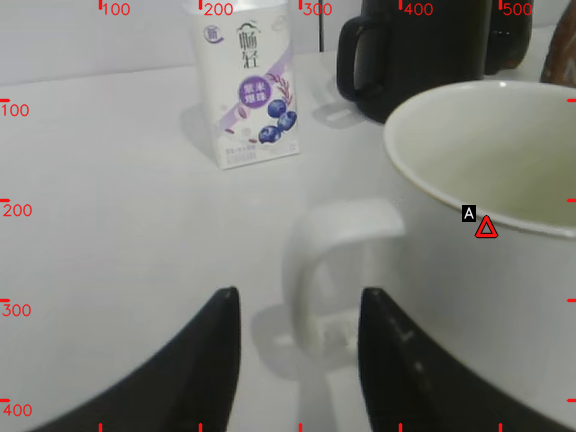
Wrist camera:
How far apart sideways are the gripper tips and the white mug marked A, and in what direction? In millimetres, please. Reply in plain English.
I need to move sideways to line up with the white mug marked A, and the move is 43 mm right.
